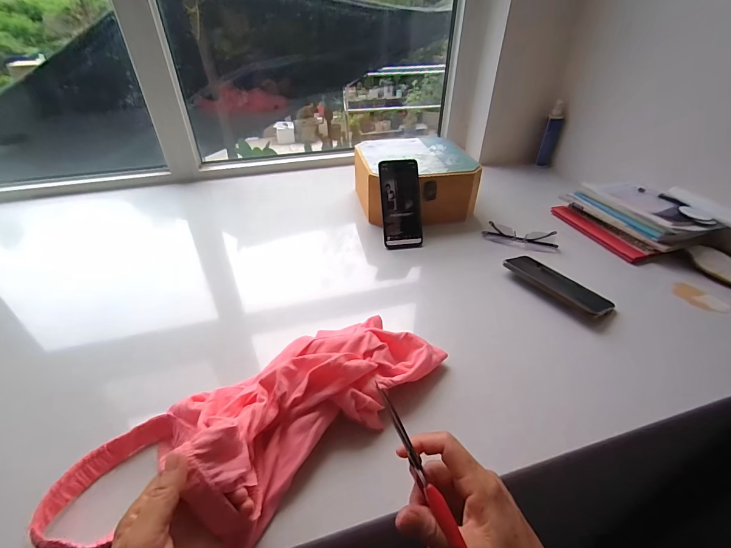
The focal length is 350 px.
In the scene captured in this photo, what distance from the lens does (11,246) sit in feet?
3.51

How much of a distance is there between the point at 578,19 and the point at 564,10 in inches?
1.99

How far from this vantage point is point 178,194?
3.508ft

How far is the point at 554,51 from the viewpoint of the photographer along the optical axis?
3.168 feet

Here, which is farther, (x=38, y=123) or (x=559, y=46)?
(x=38, y=123)

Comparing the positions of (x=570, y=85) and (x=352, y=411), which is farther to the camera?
(x=570, y=85)

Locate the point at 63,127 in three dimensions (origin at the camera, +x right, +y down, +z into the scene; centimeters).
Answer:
(-98.1, -47.7, 114.3)

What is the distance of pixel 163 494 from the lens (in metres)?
0.24

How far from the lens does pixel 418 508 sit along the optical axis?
249mm

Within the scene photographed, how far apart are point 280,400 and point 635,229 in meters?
0.71

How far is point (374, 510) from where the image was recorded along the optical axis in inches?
13.30

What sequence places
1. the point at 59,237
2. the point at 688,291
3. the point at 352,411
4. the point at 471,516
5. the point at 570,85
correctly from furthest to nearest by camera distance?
the point at 59,237
the point at 570,85
the point at 688,291
the point at 352,411
the point at 471,516

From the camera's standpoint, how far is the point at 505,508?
0.26 meters

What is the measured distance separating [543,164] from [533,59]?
0.977ft

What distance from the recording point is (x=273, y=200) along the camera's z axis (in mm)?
1718

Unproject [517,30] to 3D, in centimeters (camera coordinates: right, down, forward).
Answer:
(44.2, -70.9, 102.5)

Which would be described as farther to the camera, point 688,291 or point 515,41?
point 515,41

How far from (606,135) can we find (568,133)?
118 mm

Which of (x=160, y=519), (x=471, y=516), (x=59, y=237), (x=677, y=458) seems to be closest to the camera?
(x=160, y=519)

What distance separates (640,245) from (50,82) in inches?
65.01

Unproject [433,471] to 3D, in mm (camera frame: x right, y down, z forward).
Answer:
(58, 167, 298)

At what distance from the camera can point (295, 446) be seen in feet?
1.14

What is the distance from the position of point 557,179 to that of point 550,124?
0.16 m
